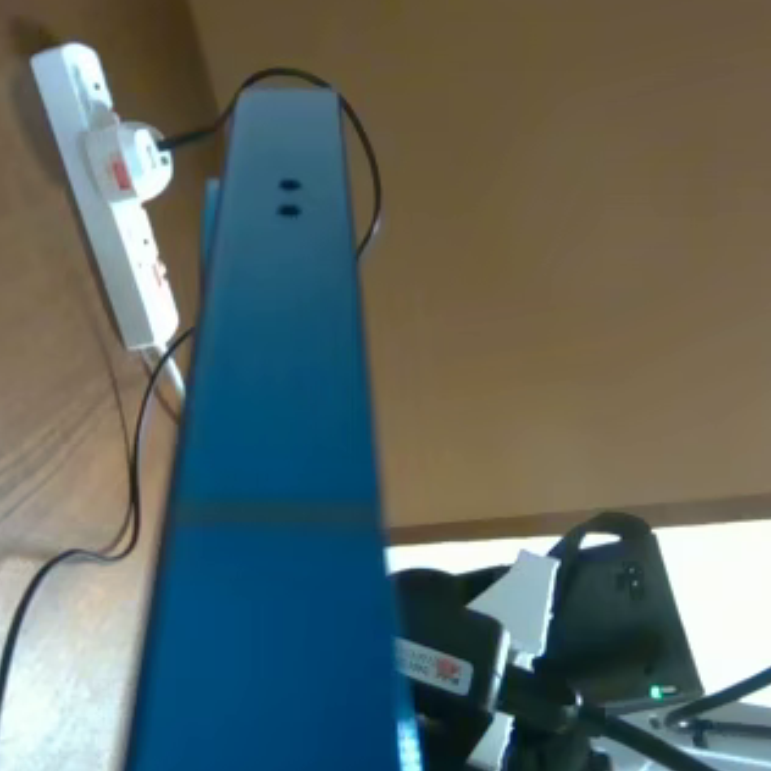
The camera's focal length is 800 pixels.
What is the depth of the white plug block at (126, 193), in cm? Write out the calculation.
Actual size ≈ 20.4 cm
Opposite edges: (78, 45), (172, 332)
Apparent size = sqrt((172 - 78)^2 + (332 - 45)^2) = 302 px
Distance = focal length * actual size / apparent size = 800 * 20.4 / 302 = 54.0 cm
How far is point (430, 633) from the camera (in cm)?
18.6
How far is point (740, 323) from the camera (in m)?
0.846
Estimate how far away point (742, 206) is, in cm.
80.5
